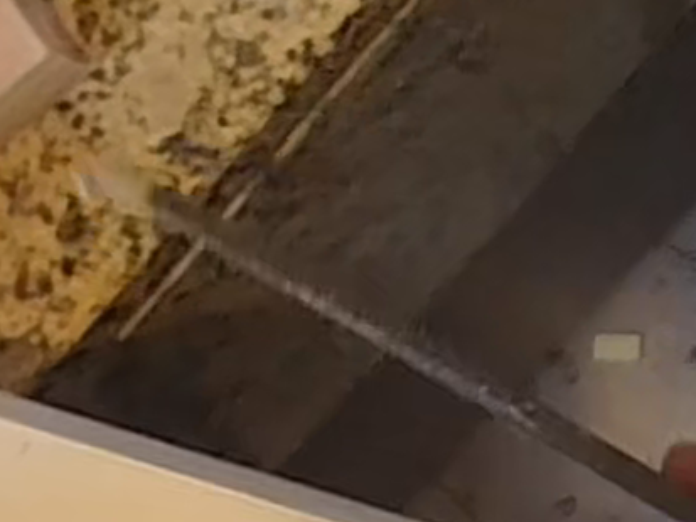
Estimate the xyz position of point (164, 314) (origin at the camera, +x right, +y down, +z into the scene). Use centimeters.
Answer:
(-4.3, 1.3, 32.4)

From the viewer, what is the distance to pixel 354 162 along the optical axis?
0.345 meters

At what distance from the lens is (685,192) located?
1103mm

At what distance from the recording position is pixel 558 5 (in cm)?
37.1

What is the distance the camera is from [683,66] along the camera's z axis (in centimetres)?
107.7

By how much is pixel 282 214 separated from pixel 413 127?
0.163 feet

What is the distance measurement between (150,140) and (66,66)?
2.2cm

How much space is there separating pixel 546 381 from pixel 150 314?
0.827 m

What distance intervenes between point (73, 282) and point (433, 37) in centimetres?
10.4

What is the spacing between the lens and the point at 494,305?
1.085 metres

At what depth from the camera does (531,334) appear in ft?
3.617

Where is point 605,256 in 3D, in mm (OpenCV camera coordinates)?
(225, -5, 1110)

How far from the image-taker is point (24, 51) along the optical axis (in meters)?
0.281

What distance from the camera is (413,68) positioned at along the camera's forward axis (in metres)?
0.328

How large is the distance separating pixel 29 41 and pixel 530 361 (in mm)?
866

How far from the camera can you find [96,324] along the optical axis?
0.301m

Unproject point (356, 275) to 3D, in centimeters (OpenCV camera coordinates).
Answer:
(0.4, 0.5, 41.4)
